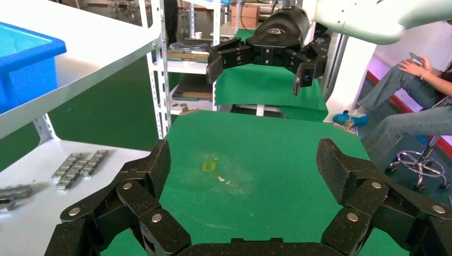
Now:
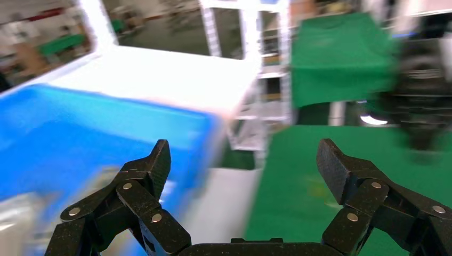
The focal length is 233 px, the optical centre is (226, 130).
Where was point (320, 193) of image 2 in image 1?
[211, 167]
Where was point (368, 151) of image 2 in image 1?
[264, 134]
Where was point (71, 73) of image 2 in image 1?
out of view
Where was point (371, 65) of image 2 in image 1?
[287, 71]
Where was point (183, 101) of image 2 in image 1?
hidden
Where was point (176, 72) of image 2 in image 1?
[63, 25]
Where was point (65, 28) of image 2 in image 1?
out of view
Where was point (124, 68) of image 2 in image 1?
out of view
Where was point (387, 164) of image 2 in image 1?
[277, 146]
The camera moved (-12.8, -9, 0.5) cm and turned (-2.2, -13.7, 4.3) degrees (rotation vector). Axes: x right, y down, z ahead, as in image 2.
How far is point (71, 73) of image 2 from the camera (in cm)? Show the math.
Same point in image 1: out of view, so can't triangulate
Depth by eye ≈ 64.2 cm
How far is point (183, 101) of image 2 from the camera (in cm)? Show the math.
Same point in image 1: hidden, so can't triangulate
Depth by eye ≈ 50.3 cm
